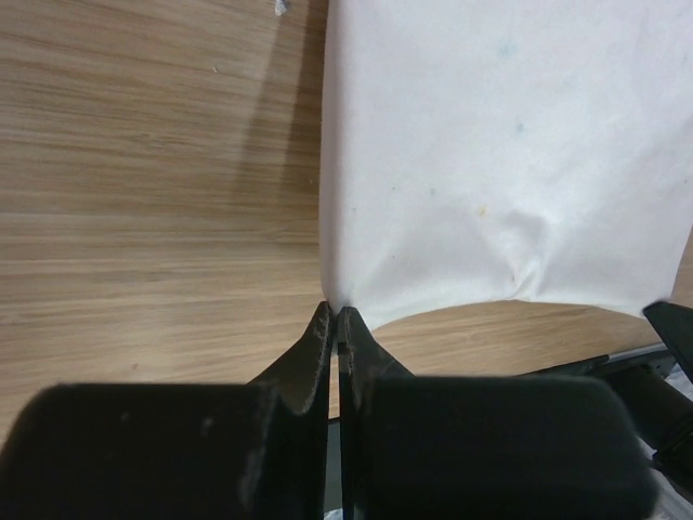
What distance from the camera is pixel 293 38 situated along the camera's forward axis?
0.137 metres

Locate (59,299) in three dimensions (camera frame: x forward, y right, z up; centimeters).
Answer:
(14.9, -10.2, -1.3)

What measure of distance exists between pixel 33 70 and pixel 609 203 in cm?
26.5

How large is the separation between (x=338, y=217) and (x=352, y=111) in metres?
0.039

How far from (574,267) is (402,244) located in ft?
0.412

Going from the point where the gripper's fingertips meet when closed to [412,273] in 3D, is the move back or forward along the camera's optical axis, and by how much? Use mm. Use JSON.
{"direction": "forward", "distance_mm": 46}

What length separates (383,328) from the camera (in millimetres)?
240

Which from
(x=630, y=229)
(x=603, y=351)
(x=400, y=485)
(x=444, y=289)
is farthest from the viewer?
(x=603, y=351)

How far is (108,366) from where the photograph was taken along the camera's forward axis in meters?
0.173

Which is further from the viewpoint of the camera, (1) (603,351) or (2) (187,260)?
(1) (603,351)

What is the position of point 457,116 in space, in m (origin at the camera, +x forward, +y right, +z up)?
(0.172, 0.045, 0.059)

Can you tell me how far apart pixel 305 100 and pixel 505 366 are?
271 mm

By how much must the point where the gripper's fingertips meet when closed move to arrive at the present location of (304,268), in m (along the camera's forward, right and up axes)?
(0.042, -0.016, 0.016)

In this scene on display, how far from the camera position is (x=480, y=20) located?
0.154m

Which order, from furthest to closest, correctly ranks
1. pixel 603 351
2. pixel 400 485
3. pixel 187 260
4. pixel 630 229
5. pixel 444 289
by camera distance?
pixel 603 351 → pixel 630 229 → pixel 444 289 → pixel 187 260 → pixel 400 485

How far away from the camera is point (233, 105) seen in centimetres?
14.0

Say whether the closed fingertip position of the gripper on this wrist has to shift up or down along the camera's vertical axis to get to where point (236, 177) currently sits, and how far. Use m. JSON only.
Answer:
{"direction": "up", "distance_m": 0.049}

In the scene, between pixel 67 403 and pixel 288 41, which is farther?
pixel 288 41

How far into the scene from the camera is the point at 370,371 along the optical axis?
8.8 cm

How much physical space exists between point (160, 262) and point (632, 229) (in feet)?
0.851

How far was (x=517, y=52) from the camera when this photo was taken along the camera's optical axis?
0.168 m

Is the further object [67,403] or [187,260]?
[187,260]

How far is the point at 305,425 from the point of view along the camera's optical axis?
0.146 feet

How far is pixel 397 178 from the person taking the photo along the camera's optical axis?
173 millimetres

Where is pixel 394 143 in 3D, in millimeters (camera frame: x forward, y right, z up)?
(165, 18, 46)

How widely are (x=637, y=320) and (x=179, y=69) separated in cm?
45.0

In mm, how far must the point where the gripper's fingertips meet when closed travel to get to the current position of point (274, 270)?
47
